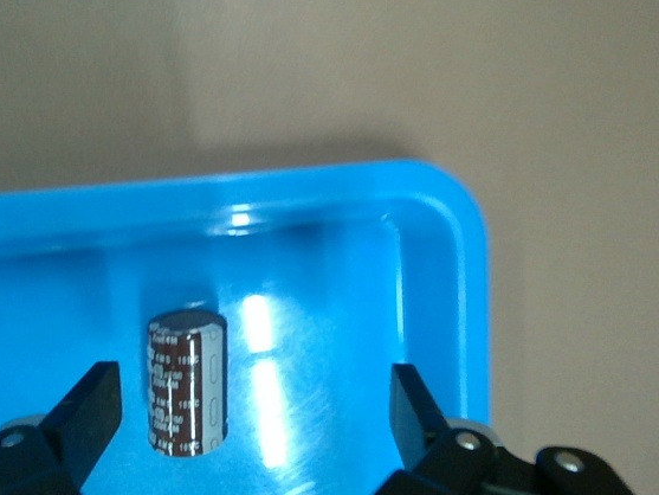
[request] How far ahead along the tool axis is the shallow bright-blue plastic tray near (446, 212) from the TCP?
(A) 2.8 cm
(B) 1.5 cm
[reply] (B)
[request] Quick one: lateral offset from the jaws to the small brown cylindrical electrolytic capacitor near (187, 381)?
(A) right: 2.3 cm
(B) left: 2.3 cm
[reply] (B)
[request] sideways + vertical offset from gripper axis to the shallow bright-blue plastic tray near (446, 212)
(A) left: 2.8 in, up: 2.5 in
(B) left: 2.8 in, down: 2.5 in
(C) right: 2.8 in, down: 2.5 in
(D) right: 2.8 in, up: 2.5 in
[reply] (D)
